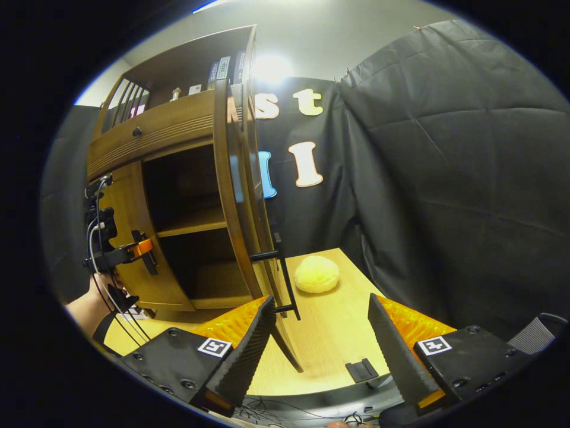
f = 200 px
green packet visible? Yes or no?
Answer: No
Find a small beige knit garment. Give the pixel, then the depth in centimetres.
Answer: This photo doesn't show any small beige knit garment.
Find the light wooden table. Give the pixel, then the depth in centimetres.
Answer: (331, 338), 40 centimeters
